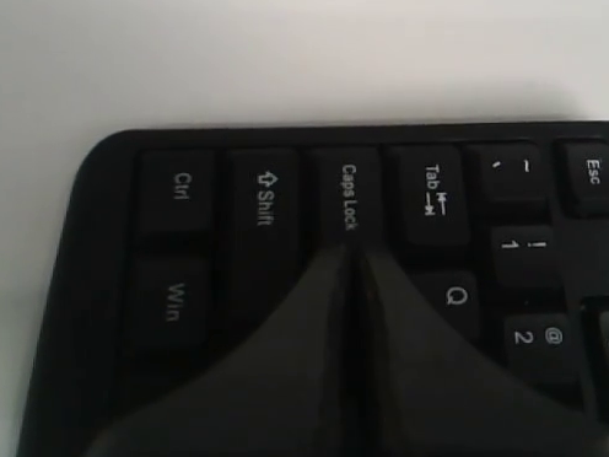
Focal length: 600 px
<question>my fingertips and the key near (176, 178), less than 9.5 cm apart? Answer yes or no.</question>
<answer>Yes</answer>
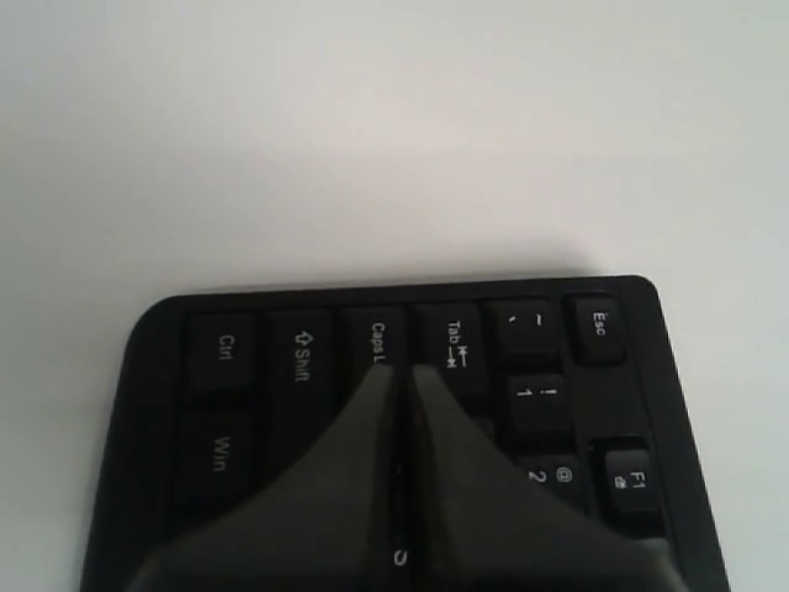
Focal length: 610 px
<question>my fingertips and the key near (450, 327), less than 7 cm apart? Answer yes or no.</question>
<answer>Yes</answer>
